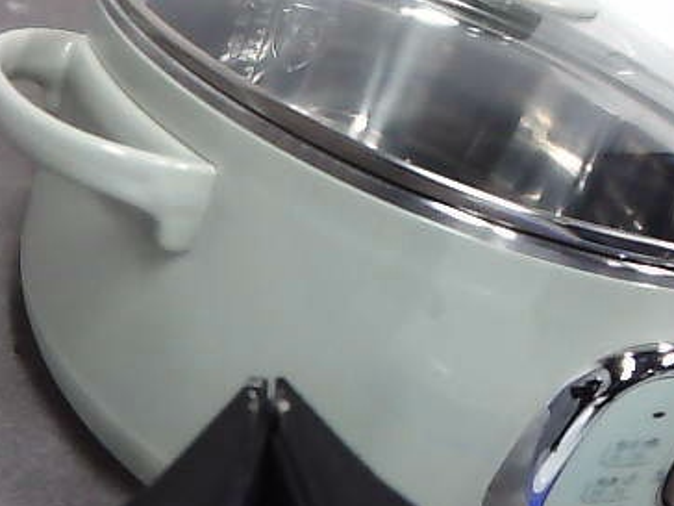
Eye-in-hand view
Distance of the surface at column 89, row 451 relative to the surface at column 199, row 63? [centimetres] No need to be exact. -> Around 14 cm, point to point.
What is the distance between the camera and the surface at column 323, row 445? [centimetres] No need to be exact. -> About 11 cm from the camera.
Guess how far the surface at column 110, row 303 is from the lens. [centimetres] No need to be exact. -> Its depth is about 22 cm.
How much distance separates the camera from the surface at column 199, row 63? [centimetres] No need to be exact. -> 19 cm or so.
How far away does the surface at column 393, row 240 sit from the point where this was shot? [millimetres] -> I'd say 186 mm.
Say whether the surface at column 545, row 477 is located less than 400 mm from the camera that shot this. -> yes
